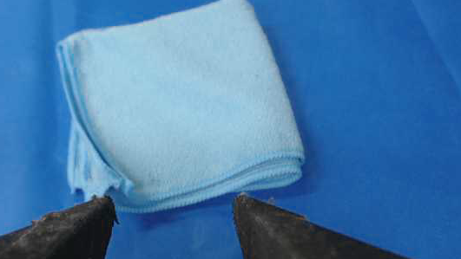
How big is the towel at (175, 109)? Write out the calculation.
Physical size ≈ 14.7 cm
Edges: (69, 135), (283, 84)
Apparent size = √((283 − 69)² + (135 − 84)²) = 220 px
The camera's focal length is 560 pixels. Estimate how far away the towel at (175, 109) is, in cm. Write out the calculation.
Depth = focal length × physical size ÷ apparent size = 560 × 14.7 ÷ 220 = 37.4 cm
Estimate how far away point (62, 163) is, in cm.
37.8
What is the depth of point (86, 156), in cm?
36.1
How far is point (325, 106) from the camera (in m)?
0.385
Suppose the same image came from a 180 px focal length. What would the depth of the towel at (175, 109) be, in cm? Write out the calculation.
Depth = focal length × physical size ÷ apparent size = 180 × 14.7 ÷ 220 = 12.0 cm
